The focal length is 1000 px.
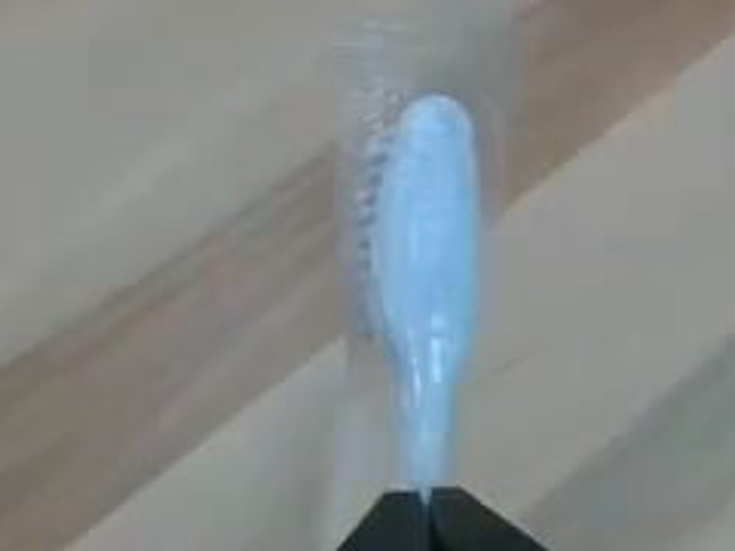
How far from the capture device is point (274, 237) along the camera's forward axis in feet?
0.597

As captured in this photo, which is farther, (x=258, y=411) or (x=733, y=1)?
(x=733, y=1)

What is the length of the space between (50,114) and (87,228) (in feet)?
0.077

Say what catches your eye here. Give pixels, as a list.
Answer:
- clear-wrapped white toothbrush (421,255)

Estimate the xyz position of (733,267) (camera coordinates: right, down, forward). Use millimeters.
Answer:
(67, -1, 183)

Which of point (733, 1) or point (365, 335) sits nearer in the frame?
point (365, 335)

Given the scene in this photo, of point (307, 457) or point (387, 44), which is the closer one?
point (307, 457)

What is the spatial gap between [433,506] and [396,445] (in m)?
0.073

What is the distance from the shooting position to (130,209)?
18.2 cm

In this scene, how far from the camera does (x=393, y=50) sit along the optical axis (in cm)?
19.2

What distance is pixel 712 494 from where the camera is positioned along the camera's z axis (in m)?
0.172

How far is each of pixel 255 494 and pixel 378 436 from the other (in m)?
0.024

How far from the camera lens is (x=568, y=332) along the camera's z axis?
0.179 metres

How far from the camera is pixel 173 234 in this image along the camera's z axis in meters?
0.181

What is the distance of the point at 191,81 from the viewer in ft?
0.621

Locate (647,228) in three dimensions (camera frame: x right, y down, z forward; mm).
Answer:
(51, -8, 185)

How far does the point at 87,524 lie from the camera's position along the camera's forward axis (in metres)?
0.167

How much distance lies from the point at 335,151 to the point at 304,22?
0.088ft
